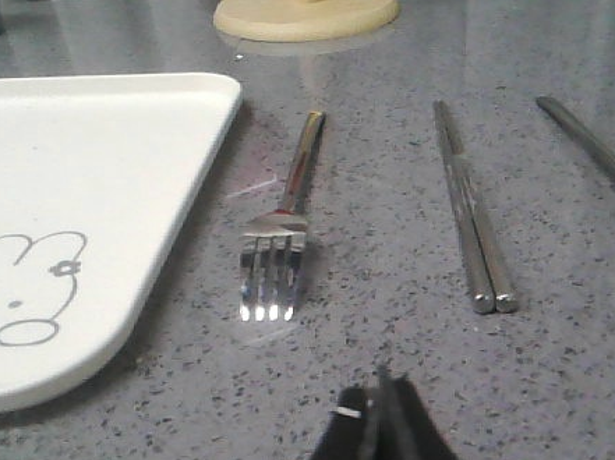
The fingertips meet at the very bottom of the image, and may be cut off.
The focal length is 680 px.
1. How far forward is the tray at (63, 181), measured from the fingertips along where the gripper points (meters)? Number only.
0.216
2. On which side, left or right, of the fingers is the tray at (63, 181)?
left
